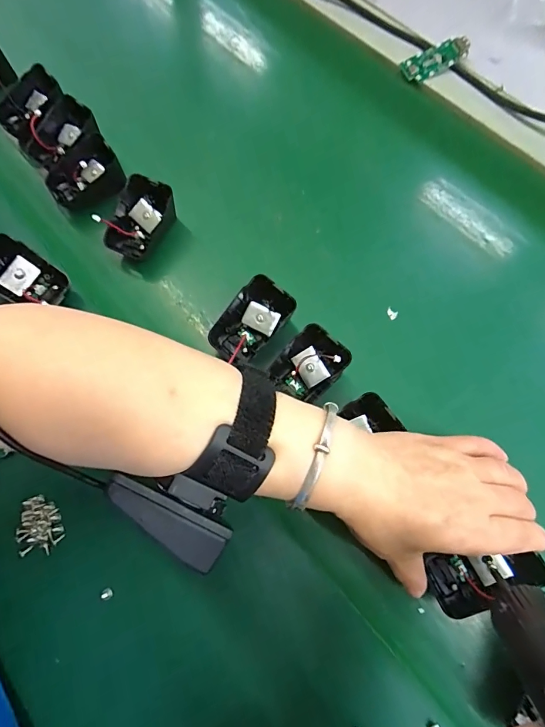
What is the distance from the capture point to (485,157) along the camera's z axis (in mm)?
397

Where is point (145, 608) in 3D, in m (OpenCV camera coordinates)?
(-0.090, 0.173, 0.277)

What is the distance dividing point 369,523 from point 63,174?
0.39 metres

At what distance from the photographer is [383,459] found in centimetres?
22.1

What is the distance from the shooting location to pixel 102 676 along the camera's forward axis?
0.26 metres

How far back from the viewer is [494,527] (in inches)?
8.61

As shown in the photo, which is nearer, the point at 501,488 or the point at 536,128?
the point at 501,488

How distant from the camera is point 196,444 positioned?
0.600 feet

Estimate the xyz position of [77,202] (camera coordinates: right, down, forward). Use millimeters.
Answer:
(-179, -148, 361)

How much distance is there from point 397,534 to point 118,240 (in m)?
0.32

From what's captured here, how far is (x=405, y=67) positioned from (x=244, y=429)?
45.0 centimetres

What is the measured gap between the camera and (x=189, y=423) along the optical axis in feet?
0.60

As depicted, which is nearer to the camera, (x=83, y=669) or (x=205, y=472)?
(x=205, y=472)

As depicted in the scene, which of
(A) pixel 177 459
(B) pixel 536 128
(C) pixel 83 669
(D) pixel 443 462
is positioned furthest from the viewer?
(B) pixel 536 128

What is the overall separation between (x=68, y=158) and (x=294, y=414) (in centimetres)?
34.5

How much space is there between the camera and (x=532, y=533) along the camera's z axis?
231 mm

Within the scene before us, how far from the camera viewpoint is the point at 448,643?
0.27 meters

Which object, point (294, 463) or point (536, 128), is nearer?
point (294, 463)

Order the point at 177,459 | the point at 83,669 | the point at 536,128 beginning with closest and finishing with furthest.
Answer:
the point at 177,459, the point at 83,669, the point at 536,128

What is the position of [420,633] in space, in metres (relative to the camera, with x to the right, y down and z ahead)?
(0.101, 0.183, 0.267)

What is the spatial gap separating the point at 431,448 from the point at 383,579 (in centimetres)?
10.7

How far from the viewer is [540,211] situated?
401mm
